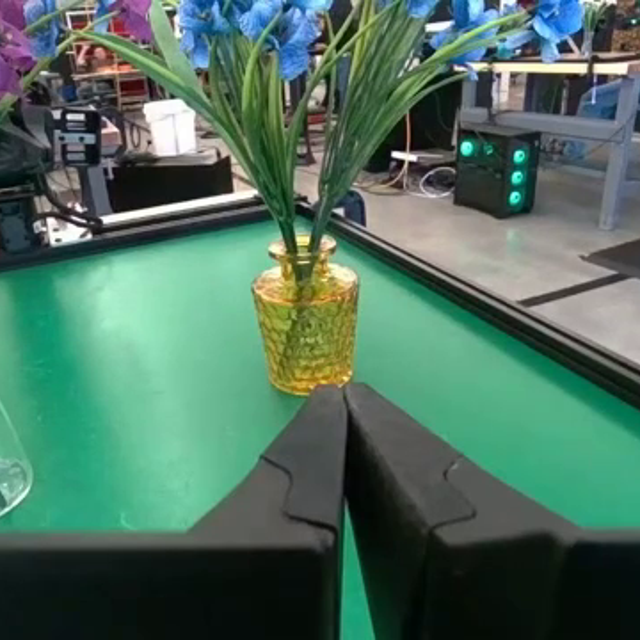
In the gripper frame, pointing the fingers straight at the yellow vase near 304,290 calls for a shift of 7 millimetres to the right and 61 millimetres down.
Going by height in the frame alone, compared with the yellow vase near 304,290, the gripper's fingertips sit lower.
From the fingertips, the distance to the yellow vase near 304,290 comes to 270 millimetres.
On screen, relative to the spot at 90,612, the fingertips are higher.
